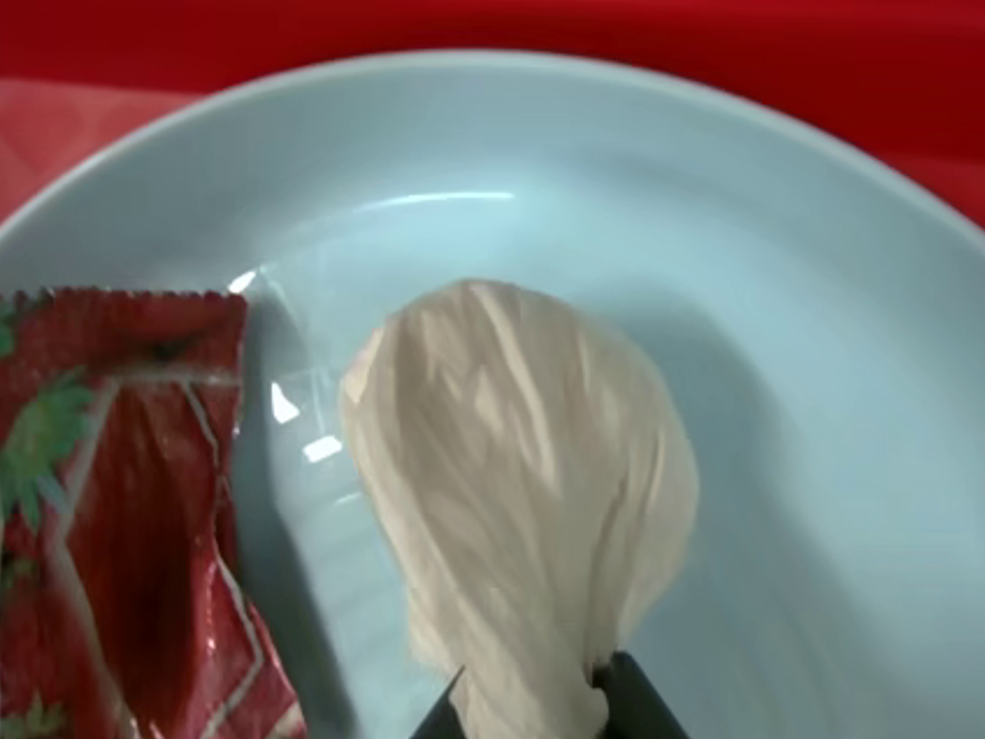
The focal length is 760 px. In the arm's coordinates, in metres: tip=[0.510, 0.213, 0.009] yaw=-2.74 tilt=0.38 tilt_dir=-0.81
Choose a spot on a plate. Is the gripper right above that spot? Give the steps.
Plate: pixel (958, 644)
Where the gripper would land: (548, 686)
Error right in the picture ~ 0.050 m
Error up in the picture ~ 0.007 m
Picture right, in the arm's axes = (cos(yaw), sin(yaw)) = (cos(-2.74), sin(-2.74)) = (-0.920, -0.391)
Picture up, in the arm's axes = (-sin(yaw), cos(yaw)) = (0.391, -0.920)
Move = error right * picture right + error up * picture up = 0.050 * (-0.920, -0.391) + 0.007 * (0.391, -0.920) = (-0.043, -0.026) m
Target = tip + move = (0.510, 0.213) + (-0.043, -0.026) = (0.467, 0.187) m
Distance to move = sqrt((-0.043)**2 + (-0.026)**2) = 0.050 m
Lined up (within 0.02 m)? 0.050 >= 0.02, so no
